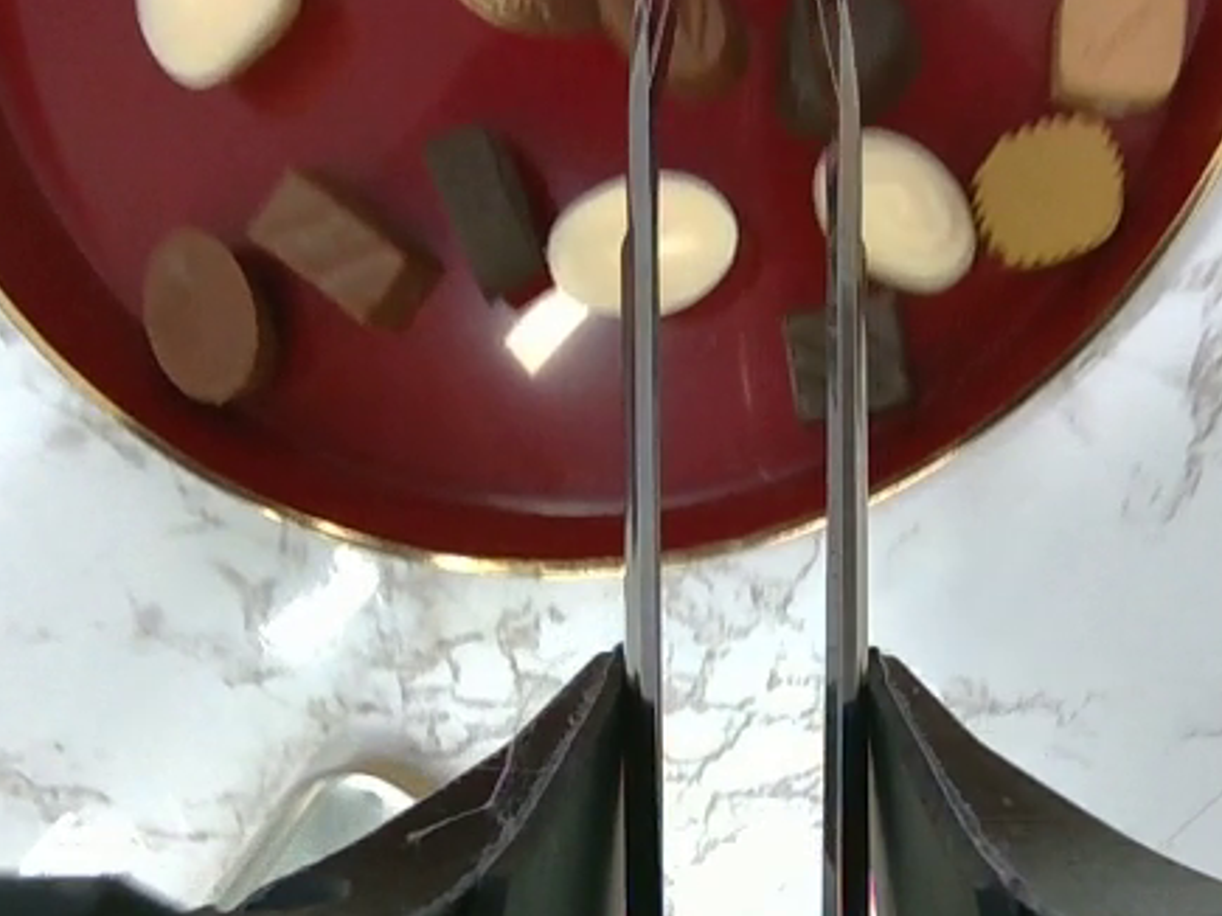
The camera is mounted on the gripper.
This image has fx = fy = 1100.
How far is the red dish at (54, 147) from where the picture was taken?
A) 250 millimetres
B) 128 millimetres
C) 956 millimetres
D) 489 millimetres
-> A) 250 millimetres
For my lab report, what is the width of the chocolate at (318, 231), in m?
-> 0.020 metres
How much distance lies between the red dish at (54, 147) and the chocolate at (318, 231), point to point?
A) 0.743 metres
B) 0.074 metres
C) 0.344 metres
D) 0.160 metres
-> B) 0.074 metres
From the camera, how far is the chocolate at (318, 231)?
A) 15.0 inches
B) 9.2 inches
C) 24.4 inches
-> B) 9.2 inches
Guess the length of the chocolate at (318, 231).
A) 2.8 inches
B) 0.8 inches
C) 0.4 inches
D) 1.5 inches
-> D) 1.5 inches
